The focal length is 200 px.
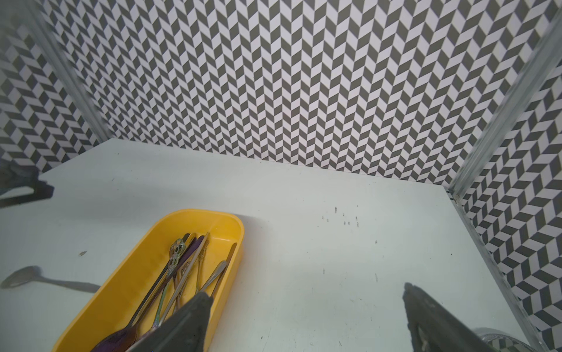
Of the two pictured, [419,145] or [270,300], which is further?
[419,145]

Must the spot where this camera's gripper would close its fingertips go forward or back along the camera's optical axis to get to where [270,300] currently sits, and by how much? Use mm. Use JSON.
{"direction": "forward", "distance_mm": 233}

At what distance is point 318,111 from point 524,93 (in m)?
0.439

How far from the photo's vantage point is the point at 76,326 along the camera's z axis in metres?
0.245

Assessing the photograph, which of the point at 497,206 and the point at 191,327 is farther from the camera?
the point at 497,206

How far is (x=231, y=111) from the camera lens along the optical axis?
1.893 ft

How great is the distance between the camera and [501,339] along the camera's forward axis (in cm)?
29.1

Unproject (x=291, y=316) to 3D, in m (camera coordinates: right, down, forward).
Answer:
(-0.003, 0.197, 0.313)

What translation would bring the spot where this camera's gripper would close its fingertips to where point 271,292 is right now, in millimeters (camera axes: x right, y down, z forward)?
(-37, 123, 243)

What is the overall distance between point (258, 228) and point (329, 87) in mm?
365

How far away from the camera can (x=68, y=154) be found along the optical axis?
2.007 ft

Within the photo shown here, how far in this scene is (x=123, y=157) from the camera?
0.597m

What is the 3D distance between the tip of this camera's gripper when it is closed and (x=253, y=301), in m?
0.272

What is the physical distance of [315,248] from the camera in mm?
409

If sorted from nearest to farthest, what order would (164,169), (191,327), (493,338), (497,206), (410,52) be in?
(191,327) < (493,338) < (410,52) < (497,206) < (164,169)

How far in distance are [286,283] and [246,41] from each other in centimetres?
50.6

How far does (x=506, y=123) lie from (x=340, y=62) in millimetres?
406

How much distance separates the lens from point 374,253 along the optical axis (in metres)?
0.410

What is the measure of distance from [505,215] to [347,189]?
0.346m

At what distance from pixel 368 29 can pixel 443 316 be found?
504 millimetres

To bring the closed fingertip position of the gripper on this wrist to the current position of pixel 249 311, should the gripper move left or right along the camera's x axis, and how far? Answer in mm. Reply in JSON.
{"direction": "left", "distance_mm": 70}

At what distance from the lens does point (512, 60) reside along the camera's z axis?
0.403 m

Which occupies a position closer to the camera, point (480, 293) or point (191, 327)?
point (191, 327)

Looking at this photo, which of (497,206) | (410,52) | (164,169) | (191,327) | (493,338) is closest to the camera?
(191,327)

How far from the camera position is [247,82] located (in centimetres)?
52.3

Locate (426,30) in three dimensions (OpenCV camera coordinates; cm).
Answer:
(27.0, -29.1, 40.1)

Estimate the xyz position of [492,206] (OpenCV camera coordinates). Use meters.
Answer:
(0.485, 0.050, 0.479)
